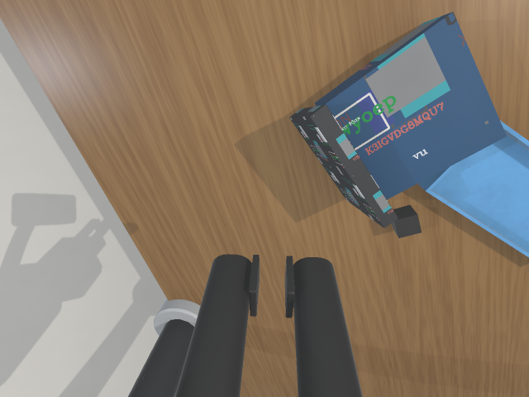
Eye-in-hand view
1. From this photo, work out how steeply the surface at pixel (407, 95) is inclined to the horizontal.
Roughly 0°
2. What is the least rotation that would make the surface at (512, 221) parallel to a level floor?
Roughly 0°
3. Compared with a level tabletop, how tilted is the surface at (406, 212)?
Roughly 89°
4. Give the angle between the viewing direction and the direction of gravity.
Roughly 27°
